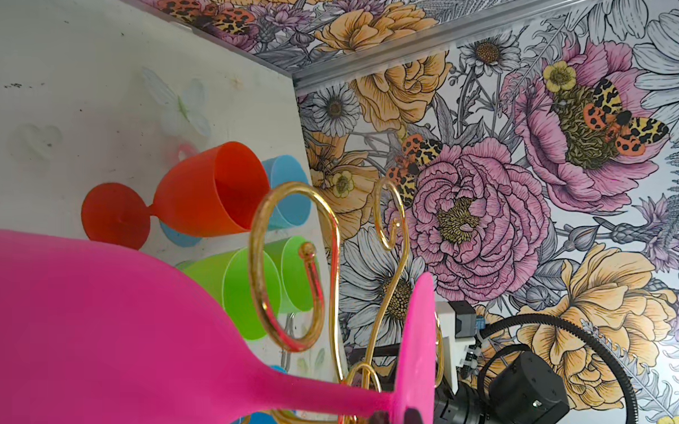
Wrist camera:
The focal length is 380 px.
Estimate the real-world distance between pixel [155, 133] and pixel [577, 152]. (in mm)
Roughly 734 mm.
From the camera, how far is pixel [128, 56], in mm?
Roughly 509 mm.
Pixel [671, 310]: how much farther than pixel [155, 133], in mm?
Roughly 138 mm.
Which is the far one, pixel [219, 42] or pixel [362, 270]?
Pixel [362, 270].
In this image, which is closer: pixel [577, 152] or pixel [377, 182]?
Pixel [577, 152].
